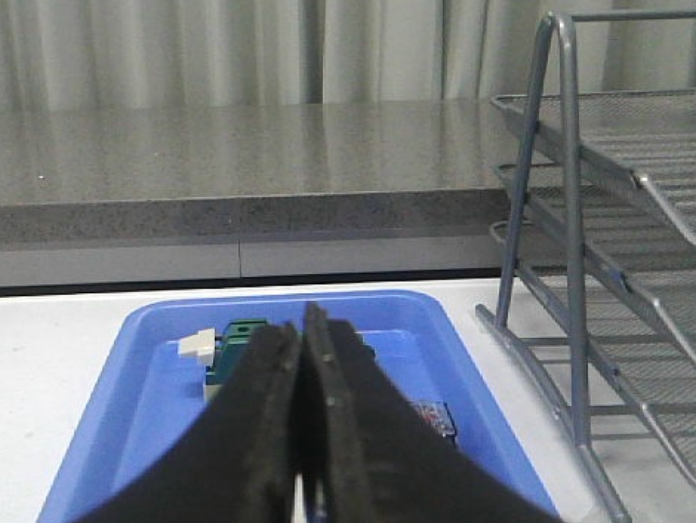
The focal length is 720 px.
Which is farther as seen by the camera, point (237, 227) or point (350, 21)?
point (350, 21)

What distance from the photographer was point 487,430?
0.450 meters

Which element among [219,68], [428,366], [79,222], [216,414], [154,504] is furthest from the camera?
[219,68]

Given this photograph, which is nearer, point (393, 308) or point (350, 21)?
point (393, 308)

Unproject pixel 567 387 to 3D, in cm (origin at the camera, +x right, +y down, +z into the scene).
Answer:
(15.7, 8.9, 54.4)

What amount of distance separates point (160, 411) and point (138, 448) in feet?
0.142

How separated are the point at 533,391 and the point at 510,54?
86.7 centimetres

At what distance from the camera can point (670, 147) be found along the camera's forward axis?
1.939ft

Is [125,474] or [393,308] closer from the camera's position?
[125,474]

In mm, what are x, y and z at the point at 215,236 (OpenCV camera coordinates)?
(-131, -25, 711)

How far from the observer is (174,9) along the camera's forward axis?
1199 millimetres

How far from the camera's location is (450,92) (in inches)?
50.44

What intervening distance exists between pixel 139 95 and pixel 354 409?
1206 mm

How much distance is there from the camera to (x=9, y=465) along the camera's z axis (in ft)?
1.522

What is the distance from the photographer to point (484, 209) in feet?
2.362

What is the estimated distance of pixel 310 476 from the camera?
4.34 inches

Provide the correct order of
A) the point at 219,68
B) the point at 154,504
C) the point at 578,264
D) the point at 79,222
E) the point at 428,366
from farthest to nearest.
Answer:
the point at 219,68 → the point at 79,222 → the point at 428,366 → the point at 578,264 → the point at 154,504

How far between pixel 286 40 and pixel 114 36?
11.50 inches

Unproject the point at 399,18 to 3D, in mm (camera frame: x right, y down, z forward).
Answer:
(88, -414, 1220)

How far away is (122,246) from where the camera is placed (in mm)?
705

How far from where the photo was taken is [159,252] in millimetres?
712

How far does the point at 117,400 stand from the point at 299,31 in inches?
33.60

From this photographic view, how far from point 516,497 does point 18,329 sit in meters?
0.647
